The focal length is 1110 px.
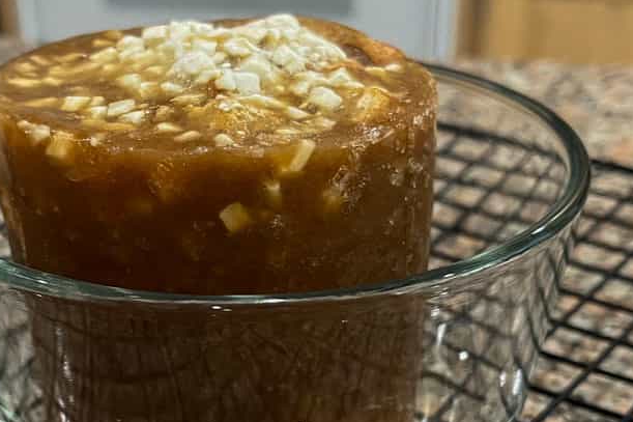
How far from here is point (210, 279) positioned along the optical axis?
0.41 metres

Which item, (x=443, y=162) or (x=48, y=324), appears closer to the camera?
(x=48, y=324)

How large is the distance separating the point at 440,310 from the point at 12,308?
0.17 meters

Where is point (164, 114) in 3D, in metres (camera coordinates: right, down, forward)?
(-0.06, -0.04, 0.41)

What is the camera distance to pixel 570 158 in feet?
1.65

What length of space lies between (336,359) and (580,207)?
0.40 ft

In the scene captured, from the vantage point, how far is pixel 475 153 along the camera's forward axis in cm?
77

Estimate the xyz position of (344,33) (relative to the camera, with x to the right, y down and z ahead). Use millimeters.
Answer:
(12, -80, 508)

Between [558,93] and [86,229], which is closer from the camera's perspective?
[86,229]

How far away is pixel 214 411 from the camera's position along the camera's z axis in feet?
1.35

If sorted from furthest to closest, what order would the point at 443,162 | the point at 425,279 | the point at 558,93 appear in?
the point at 558,93, the point at 443,162, the point at 425,279

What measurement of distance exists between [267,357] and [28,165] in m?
0.12

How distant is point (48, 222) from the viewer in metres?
0.42

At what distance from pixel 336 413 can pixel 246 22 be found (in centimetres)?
20

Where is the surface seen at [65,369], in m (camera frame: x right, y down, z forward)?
(-0.10, 0.06, 0.43)

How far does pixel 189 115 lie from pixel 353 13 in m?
1.43

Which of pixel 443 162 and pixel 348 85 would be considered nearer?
pixel 348 85

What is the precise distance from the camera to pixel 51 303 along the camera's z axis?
1.29 ft

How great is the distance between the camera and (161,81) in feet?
1.45

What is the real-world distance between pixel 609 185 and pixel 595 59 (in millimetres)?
1076

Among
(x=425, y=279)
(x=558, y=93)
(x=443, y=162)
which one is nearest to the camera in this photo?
(x=425, y=279)

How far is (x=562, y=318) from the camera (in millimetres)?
610

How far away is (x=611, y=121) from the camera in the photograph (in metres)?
0.87
